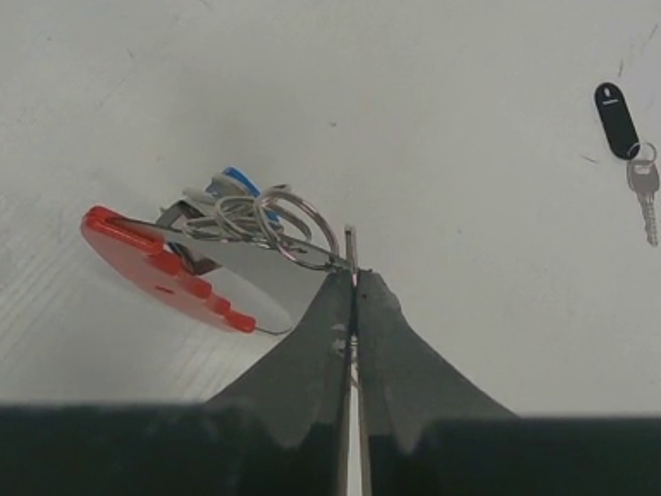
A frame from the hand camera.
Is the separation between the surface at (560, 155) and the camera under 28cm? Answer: no
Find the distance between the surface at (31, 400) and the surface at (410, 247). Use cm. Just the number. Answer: 17.9
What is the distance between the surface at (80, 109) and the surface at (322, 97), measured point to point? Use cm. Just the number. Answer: 11.2
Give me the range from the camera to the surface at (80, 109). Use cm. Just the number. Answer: 28.6
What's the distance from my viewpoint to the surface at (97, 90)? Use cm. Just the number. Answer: 28.9
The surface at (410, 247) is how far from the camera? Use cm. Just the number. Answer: 33.5
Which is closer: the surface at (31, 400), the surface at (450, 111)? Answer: surface at (31, 400)
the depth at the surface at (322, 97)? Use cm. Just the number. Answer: 32.7
